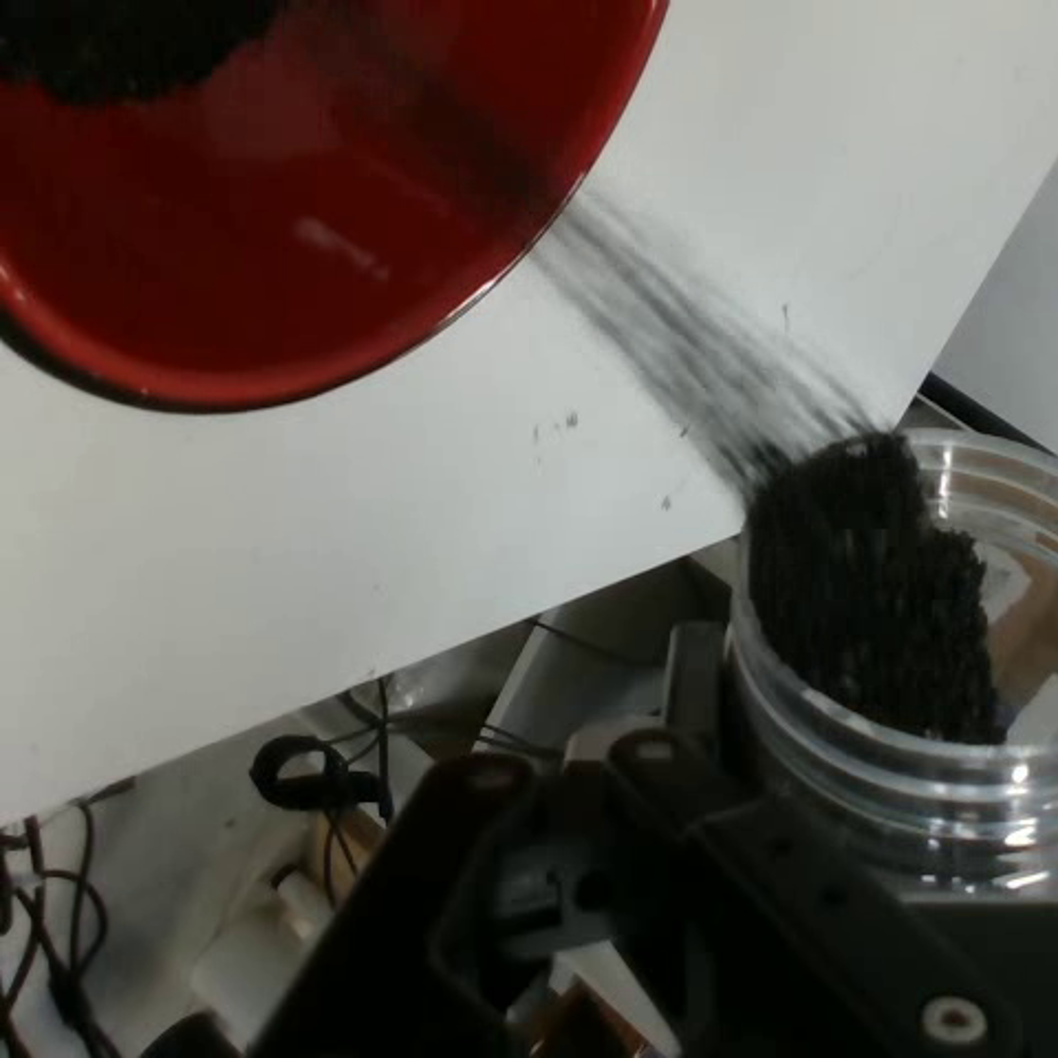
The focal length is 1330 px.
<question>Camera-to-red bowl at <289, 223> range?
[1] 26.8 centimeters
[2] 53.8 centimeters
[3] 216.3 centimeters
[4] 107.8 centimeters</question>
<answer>[1]</answer>
